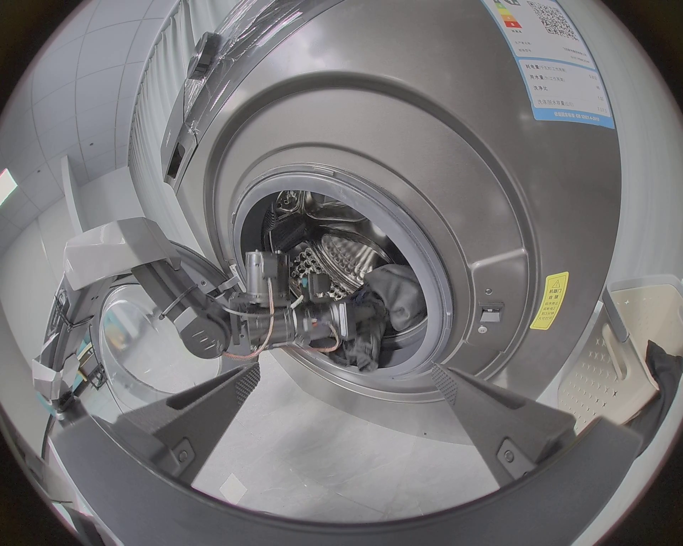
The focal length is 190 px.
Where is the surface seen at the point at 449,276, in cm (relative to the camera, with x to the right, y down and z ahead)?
(8.5, 0.3, 13.5)

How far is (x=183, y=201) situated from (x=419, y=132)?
0.419m

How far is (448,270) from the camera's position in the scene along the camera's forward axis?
134 millimetres

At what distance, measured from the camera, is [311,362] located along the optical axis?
1.244ft

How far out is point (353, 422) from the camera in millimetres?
468

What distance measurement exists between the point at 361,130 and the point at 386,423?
587 mm

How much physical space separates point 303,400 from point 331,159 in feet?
2.387

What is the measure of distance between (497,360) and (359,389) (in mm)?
267

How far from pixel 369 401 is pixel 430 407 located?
0.142 m

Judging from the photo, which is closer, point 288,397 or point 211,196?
point 211,196

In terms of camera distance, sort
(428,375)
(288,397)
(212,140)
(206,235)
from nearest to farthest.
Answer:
(212,140), (428,375), (206,235), (288,397)

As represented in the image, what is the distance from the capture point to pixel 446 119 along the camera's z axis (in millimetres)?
78

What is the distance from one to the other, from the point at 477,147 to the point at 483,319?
13.6 cm

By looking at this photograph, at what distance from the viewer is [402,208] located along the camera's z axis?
0.127m

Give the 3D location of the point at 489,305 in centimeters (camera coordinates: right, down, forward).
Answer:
(12.2, 2.7, 12.7)

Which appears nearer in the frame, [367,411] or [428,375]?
[428,375]

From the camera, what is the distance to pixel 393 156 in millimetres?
110

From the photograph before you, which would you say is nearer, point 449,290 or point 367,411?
point 449,290

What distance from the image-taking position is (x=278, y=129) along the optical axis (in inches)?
5.28

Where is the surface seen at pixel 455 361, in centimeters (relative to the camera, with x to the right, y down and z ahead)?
(12.7, 10.0, 17.5)

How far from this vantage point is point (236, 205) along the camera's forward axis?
211mm

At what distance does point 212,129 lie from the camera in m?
0.152

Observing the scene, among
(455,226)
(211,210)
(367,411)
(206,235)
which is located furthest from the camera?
(367,411)
